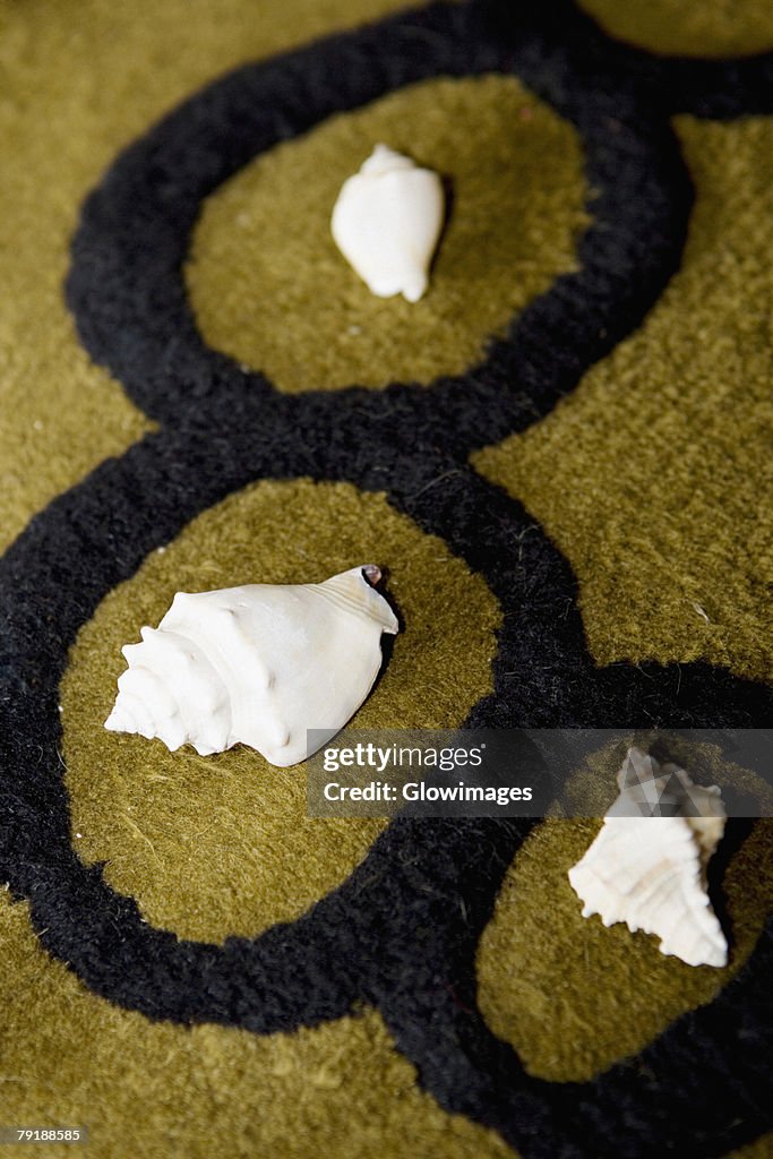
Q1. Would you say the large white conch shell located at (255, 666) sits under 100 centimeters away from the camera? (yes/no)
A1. Yes

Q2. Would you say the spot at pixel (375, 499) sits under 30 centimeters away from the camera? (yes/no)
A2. No

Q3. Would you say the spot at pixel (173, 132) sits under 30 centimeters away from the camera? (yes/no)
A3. No

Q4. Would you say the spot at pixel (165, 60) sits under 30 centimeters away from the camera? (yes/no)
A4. No

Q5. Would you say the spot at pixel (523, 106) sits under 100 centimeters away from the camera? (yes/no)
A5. Yes

